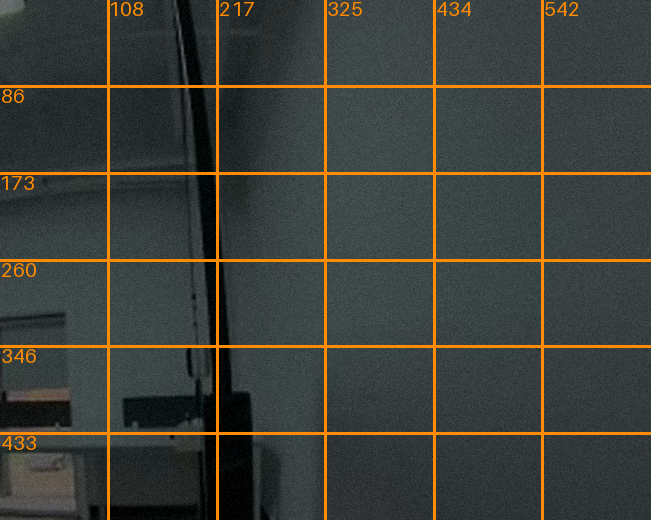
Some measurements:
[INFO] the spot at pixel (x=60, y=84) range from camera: 7.5 feet
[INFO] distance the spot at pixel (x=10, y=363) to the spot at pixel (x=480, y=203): 10.2 feet
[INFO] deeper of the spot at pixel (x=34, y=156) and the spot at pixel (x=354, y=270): The spot at pixel (x=34, y=156)
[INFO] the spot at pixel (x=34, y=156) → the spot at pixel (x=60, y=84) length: 2.5 feet
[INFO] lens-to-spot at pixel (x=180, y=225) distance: 9.5 feet
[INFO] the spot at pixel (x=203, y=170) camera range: 1.1 feet
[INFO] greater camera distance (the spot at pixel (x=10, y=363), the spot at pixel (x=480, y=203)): The spot at pixel (x=10, y=363)
